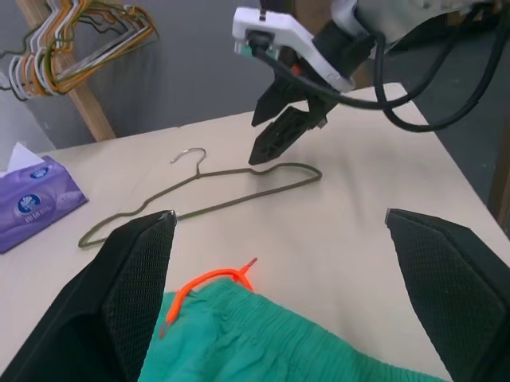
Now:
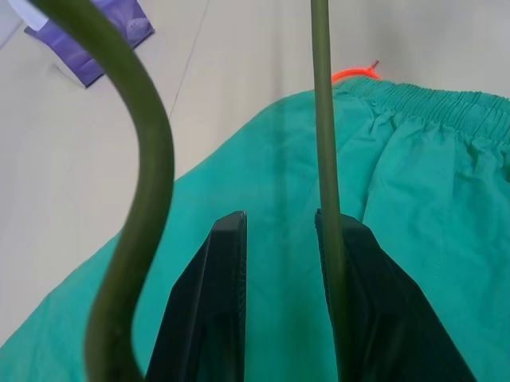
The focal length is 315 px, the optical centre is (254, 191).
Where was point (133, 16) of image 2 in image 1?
[65, 190]
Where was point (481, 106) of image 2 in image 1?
[313, 341]
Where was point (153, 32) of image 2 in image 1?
[87, 201]
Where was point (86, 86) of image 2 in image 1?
[2, 252]
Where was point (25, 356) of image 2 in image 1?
out of view
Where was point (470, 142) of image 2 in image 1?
out of view
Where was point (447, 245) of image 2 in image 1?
out of view
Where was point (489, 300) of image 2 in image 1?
out of view
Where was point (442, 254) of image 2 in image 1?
out of view
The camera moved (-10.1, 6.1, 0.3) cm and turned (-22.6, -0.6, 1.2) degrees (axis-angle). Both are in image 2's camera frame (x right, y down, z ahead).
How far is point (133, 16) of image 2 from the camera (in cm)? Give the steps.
Same point in image 1: (65, 190)
Lens distortion: small
Corrected for the turn = (65, 190) rotated by (22.6, 0.6, -1.2) degrees = (53, 64)
Disparity in x = 53 - 133 = -80 px
Pixels from centre = 53 - 254 = -201 px
Depth = (focal length * move right - pixels from centre * move ahead) / disparity = (315 * (-10.1) - (-201) * 0.3) / (-80) = (-3181.5 - (-60.3)) / (-80) = -3121.2 / (-80) = 39.0 cm
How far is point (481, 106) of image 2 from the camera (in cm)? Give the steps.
Same point in image 1: (313, 341)
Lens distortion: small
Corrected for the turn = (313, 341) rotated by (22.6, 0.6, -1.2) degrees = (312, 206)
Disparity in x = 312 - 481 = -169 px
Pixels from centre = 312 - 254 = 58 px
Depth = (focal length * move right - pixels from centre * move ahead) / disparity = (315 * (-10.1) - 58 * 0.3) / (-169) = (-3181.5 - 17.4) / (-169) = -3198.9 / (-169) = 18.9 cm
